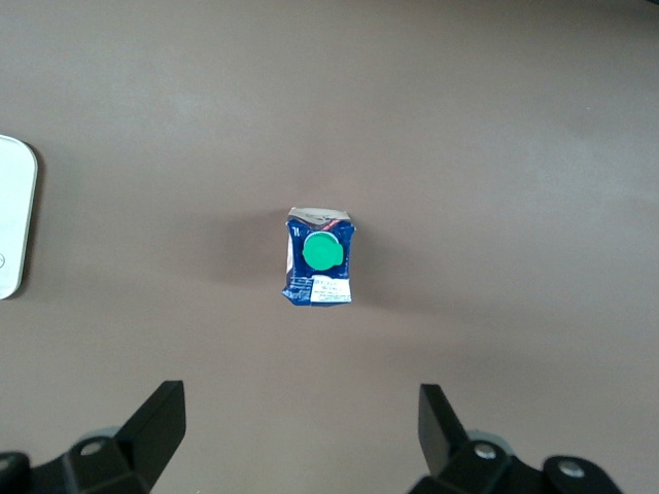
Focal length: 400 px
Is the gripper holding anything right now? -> No, it's empty.
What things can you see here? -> A small blue and white carton with a green circle on it, part of a white rounded object, and two black gripper fingers.
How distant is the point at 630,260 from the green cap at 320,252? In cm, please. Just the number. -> 47.7
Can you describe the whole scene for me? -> A small, mostly blue package with a round green spot sits in the middle of a plain greyish-beige surface. Part of a white object with rounded corners shows at the left edge. Two black gripper fingers reach in from the bottom corners.
